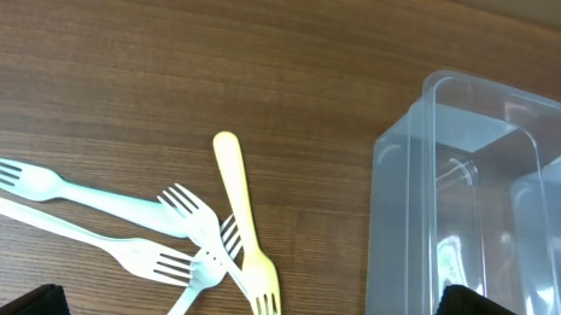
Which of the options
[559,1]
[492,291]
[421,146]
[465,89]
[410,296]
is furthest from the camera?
[559,1]

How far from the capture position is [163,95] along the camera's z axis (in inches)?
13.31

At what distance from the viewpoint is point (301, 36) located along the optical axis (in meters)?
0.401

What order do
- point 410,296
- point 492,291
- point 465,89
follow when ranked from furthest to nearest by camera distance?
point 492,291
point 465,89
point 410,296

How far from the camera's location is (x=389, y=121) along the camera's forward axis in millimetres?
394

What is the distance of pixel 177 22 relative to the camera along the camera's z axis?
36.9 centimetres

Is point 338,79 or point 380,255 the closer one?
point 380,255

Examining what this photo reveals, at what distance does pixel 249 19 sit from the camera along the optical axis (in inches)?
15.43

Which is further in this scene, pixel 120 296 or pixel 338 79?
pixel 338 79

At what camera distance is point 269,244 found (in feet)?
1.041

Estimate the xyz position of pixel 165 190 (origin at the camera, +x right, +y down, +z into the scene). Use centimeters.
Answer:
(-9.3, 2.6, 31.0)

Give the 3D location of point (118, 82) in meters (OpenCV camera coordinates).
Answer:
(-0.140, -0.065, 0.331)

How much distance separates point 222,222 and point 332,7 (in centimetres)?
26.2

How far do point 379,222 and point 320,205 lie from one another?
0.051 metres

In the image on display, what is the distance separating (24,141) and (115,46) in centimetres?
11.3

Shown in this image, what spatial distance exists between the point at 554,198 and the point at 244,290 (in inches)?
10.28

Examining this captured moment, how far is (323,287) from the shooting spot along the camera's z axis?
0.317 meters

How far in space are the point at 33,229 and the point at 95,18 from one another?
19.5cm

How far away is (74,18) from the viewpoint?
1.120 feet

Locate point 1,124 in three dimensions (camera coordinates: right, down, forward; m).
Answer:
(-0.219, -0.026, 0.293)

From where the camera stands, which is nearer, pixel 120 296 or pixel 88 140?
pixel 120 296

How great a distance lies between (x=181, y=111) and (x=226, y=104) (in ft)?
0.133

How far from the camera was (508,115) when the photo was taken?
0.326m
